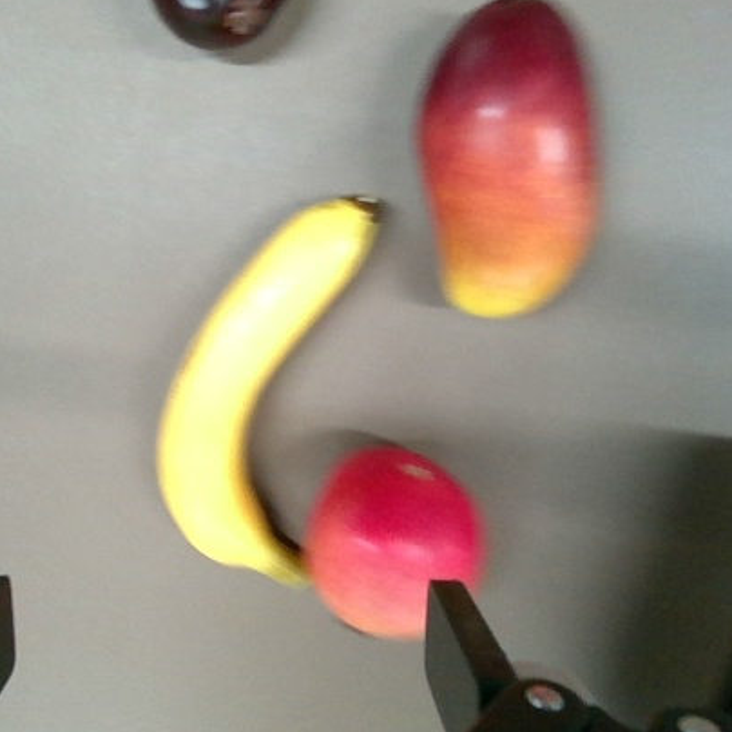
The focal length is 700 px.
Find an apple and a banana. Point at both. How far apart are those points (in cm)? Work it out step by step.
Apple: pixel (395, 528), depth ~ 28.1 cm
Banana: pixel (316, 252), depth ~ 29.2 cm
Difference across the image ~ 11.6 cm
Depth difference = 29.2 - 28.1 = 1.1 cm
Distance = sqrt(difference across the image**2 + depth difference**2) = sqrt(11.6**2 + 1.1**2) = 11.7 cm
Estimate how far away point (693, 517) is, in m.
0.33
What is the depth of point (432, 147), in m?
0.27
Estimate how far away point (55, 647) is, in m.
0.40
